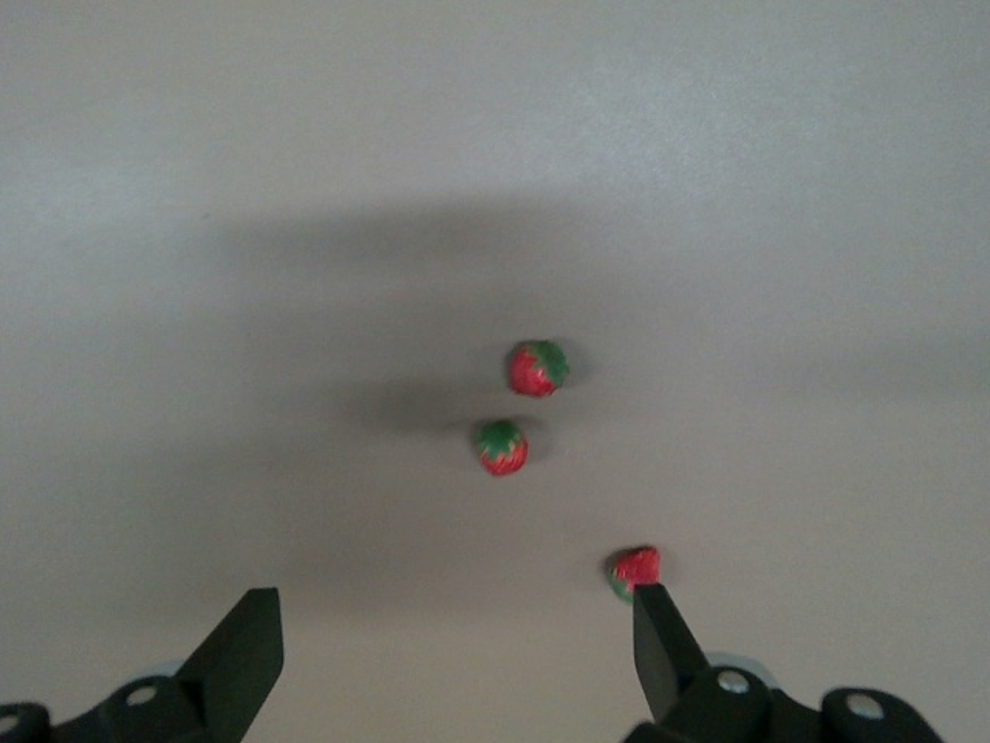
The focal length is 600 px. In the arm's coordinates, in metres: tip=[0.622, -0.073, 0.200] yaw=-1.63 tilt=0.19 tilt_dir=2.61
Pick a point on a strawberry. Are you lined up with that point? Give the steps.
Strawberry: at (537, 367)
Spot straight below the gripper: (507, 372)
Offset right in the picture ≈ 0.019 m
Offset up in the picture ≈ 0.008 m
Picture right, in the arm's axes = (cos(yaw), sin(yaw)) = (cos(-1.63), sin(-1.63)) = (-0.059, -0.998)
Picture up, in the arm's axes = (-sin(yaw), cos(yaw)) = (0.998, -0.059)
Move = offset right × picture right + offset up × picture up = 0.019 × (-0.059, -0.998) + 0.008 × (0.998, -0.059) = (0.007, -0.019) m
Target = tip + move = (0.622, -0.073) + (0.007, -0.019) = (0.629, -0.092) m
Length of the move = √(0.007² + (-0.019)²) = 0.02025 m
Lined up (within 0.02 m)? 0.02025 ≥ 0.02, so no
